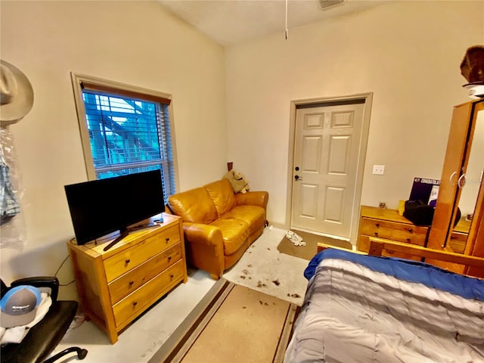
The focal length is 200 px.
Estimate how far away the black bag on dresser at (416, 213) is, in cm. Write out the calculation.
Edge pixels: (403, 212), (434, 212)
Actual size: about 33.4 cm
Apparent size = 434 - 403 = 31 px
Depth = focal length * actual size / apparent size = 200 * 33.4 / 31 = 215.5 cm
